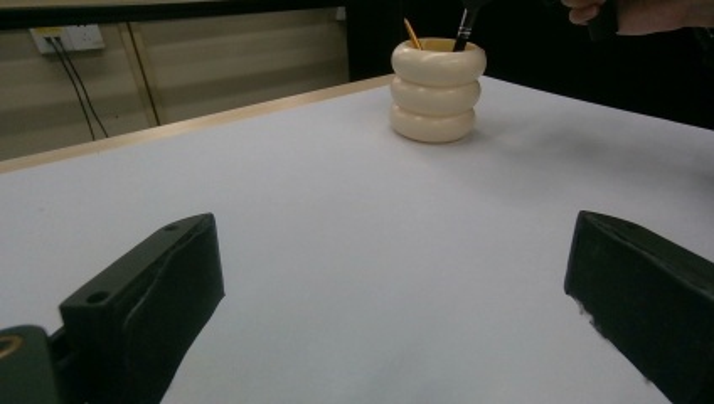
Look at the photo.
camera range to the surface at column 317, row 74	179.1 cm.
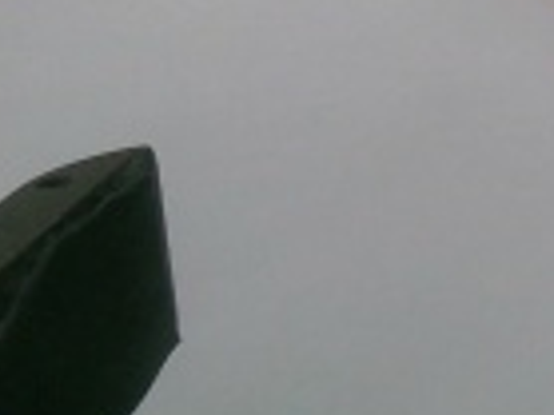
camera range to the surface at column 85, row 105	34.1 cm.
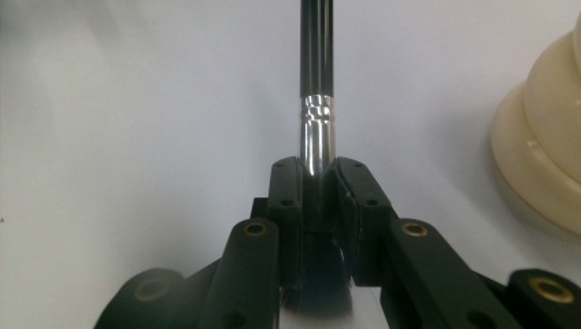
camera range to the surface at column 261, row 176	18.3 cm.
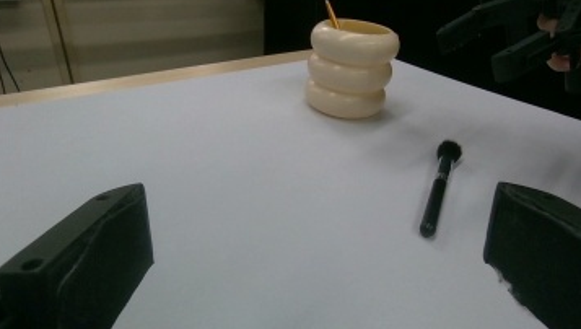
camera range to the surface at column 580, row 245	6.6 cm.
